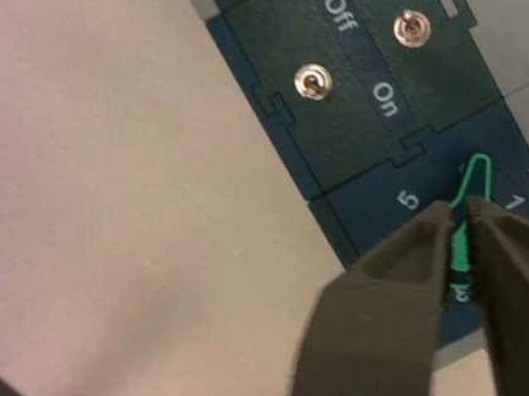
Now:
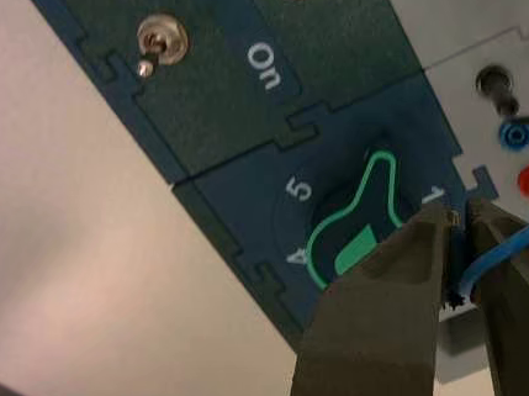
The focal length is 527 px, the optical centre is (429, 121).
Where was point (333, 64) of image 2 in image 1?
[436, 96]
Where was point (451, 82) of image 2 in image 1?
[525, 106]
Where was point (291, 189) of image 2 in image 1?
[402, 200]
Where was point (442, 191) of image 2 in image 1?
[522, 199]
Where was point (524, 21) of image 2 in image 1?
out of view
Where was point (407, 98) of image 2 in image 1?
[492, 120]
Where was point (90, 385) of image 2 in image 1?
out of view
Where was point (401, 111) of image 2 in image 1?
[487, 131]
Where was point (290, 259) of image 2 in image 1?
hidden
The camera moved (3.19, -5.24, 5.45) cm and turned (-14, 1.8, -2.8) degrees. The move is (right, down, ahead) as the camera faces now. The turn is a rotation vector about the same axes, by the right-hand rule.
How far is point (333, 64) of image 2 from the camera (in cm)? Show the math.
Match in image 1: (436, 96)
Lens distortion: small
Corrected for the turn = (436, 96) rotated by (14, -1.8, 2.8) degrees = (424, -37)
Disparity in y = -37 - 64 = -101 px
Pixels from centre = -37 - 121 = -158 px
Depth = (focal length × move down - pixels from centre × move ahead) / disparity = (527 × (-5.24) - (-158) × 5.45) / (-101) = (-2761.48 - (-861.1)) / (-101) = -1900.38 / (-101) = 18.8 cm
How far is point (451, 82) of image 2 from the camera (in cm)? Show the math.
Match in image 1: (525, 106)
Lens distortion: small
Corrected for the turn = (525, 106) rotated by (14, -1.8, 2.8) degrees = (515, -21)
Disparity in y = -21 - 82 = -103 px
Pixels from centre = -21 - 121 = -142 px
Depth = (focal length × move down - pixels from centre × move ahead) / disparity = (527 × (-5.24) - (-142) × 5.45) / (-103) = (-2761.48 - (-773.9)) / (-103) = -1987.58 / (-103) = 19.3 cm
